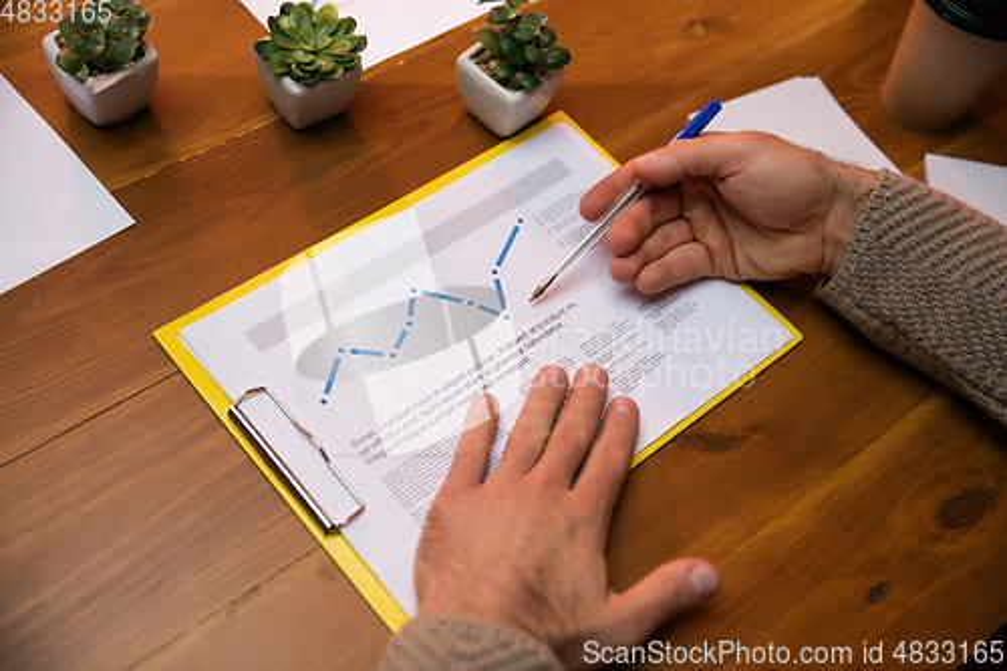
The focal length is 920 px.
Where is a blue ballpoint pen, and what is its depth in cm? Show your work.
Pixel: (625, 202)
Edge pixels: (530, 301), (715, 101)
Apparent size = √((715 - 530)² + (301 - 101)²) = 272 px
True size ≈ 16.8 cm
Depth = focal length · true size / apparent size = 920 · 16.8 / 272 = 56.8 cm
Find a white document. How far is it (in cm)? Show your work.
Pixel: (466, 335)
Edge pixels: (230, 395), (738, 287)
Apparent size = √((738 - 230)² + (395 - 287)²) = 519 px
True size ≈ 30.3 cm
Depth = focal length · true size / apparent size = 920 · 30.3 / 519 = 53.7 cm
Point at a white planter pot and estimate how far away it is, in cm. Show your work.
Pixel: (107, 87)
Edge pixels: (53, 75), (152, 91)
Apparent size = √((152 - 53)² + (91 - 75)²) = 100 px
True size ≈ 6.0 cm
Depth = focal length · true size / apparent size = 920 · 6.0 / 100 = 55.2 cm
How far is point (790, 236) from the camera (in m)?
0.57
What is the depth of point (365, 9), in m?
0.65
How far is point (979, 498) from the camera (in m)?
0.52
